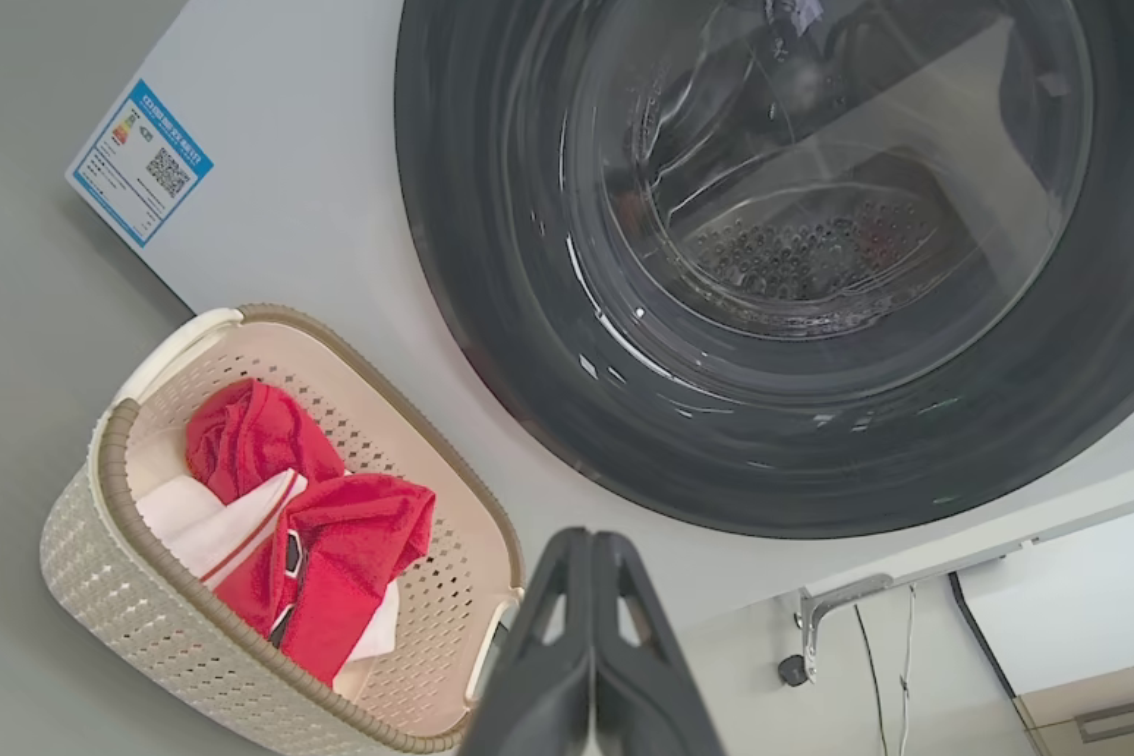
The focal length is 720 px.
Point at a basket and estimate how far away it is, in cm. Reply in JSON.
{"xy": [188, 624], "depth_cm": 35.7}
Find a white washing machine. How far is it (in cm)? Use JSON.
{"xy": [878, 239], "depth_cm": 45.2}
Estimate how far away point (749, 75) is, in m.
0.413
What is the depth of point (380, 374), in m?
0.511
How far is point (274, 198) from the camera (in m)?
0.468
